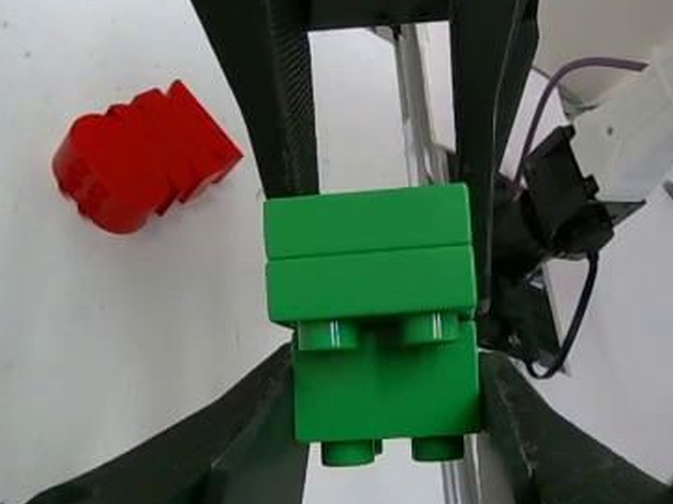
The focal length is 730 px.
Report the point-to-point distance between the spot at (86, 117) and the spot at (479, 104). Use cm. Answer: 33.5 cm
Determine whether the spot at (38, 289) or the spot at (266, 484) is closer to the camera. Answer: The spot at (266, 484)
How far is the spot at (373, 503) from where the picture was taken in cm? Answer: 44.8 cm
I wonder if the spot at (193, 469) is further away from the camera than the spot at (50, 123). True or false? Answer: False
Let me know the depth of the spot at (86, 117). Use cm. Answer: 42.3 cm
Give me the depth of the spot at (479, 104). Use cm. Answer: 13.4 cm
